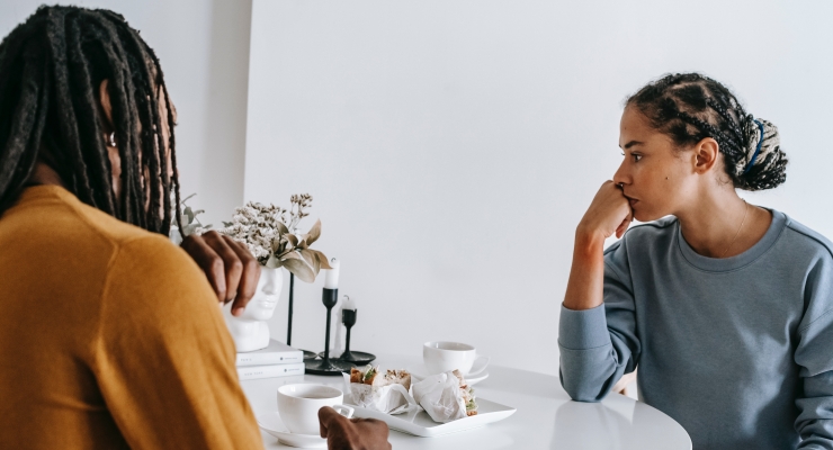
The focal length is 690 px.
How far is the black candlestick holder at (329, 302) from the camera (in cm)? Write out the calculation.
Edges: (327, 287), (327, 375)
Physical size ≈ 19.1 cm
Size in the image = 375 - 287 = 88 px
Distance = focal length × physical size / size in the image = 690 × 19.1 / 88 = 149.8 cm
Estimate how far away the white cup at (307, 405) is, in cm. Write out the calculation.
Edges: (277, 401), (342, 401)
Physical size ≈ 9.2 cm
Size in the image = 342 - 277 = 65 px
Distance = focal length × physical size / size in the image = 690 × 9.2 / 65 = 97.7 cm
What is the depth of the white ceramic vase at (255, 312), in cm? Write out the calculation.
Edges: (263, 266), (243, 352)
Physical size ≈ 17.9 cm
Size in the image = √((263 - 243)² + (352 - 266)²) = 88 px
Distance = focal length × physical size / size in the image = 690 × 17.9 / 88 = 140.4 cm
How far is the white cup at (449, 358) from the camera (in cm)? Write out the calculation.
Edges: (423, 355), (475, 357)
Physical size ≈ 10.3 cm
Size in the image = √((475 - 423)² + (357 - 355)²) = 52 px
Distance = focal length × physical size / size in the image = 690 × 10.3 / 52 = 136.7 cm
